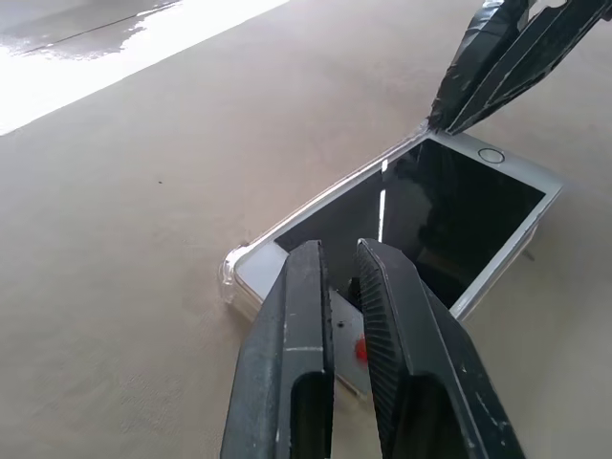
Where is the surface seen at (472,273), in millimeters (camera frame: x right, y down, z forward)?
(52, 13, 117)

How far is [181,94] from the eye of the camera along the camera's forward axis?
6.35 inches

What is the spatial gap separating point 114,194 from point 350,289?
0.274ft

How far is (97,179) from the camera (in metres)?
0.13

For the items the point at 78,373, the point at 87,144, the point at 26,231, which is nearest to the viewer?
the point at 78,373

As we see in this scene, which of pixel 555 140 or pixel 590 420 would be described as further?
pixel 555 140

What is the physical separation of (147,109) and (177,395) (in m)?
0.11

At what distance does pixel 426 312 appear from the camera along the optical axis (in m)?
0.07

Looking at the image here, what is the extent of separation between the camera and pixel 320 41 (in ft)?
0.67

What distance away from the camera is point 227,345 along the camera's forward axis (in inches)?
4.01

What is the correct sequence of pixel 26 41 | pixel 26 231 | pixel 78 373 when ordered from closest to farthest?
pixel 78 373, pixel 26 231, pixel 26 41

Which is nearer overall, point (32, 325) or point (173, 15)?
point (32, 325)

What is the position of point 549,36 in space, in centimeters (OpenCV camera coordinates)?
(8.5, -6.8, 13.1)

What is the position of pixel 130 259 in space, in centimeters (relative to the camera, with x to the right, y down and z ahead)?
(-5.2, 0.9, 11.2)

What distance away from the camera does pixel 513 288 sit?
0.13m

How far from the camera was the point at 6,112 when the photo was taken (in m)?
0.14

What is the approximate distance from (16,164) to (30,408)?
0.08 m

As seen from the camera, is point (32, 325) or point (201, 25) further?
point (201, 25)

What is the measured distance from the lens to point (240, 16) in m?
0.21

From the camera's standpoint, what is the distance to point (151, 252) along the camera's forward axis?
0.12 m

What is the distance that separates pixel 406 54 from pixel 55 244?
19.5 centimetres

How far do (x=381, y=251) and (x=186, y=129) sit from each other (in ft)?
0.33
